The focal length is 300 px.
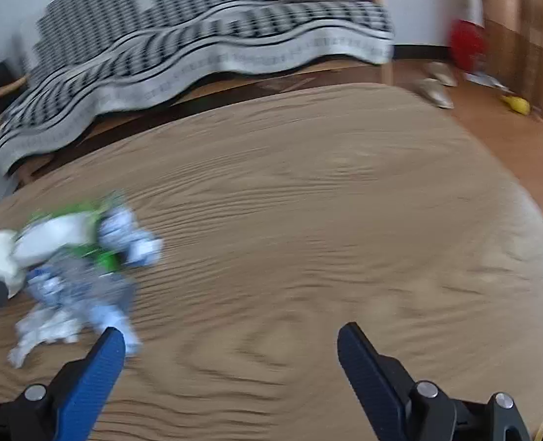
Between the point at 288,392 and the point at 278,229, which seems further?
the point at 278,229

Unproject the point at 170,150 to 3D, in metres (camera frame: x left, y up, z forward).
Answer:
(0.140, 0.103, 0.404)

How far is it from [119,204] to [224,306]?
0.203m

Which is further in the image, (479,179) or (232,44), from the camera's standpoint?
(232,44)

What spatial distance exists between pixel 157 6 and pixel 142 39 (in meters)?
0.196

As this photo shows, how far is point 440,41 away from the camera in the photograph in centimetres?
158.1

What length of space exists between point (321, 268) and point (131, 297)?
0.539ft

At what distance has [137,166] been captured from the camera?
1.290ft

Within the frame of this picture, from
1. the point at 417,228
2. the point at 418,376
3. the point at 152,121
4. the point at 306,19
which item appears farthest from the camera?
the point at 152,121

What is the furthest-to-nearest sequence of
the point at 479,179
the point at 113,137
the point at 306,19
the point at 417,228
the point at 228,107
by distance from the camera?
the point at 113,137 > the point at 306,19 > the point at 228,107 > the point at 479,179 > the point at 417,228

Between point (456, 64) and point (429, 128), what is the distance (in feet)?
6.289

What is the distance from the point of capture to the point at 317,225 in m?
0.273

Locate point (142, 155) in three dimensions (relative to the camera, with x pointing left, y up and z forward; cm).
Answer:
(18.6, 9.9, 41.0)

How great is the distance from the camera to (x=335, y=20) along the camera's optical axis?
0.832m

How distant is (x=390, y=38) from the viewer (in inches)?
34.93

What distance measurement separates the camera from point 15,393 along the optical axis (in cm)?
18.2

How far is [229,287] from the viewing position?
0.793ft

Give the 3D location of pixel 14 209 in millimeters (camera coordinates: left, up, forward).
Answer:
(470, 35, 409)

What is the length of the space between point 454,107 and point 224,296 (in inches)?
58.29

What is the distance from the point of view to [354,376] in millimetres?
92

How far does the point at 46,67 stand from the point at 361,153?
5.338 ft

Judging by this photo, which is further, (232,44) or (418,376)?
(232,44)

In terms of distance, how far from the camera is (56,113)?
844mm
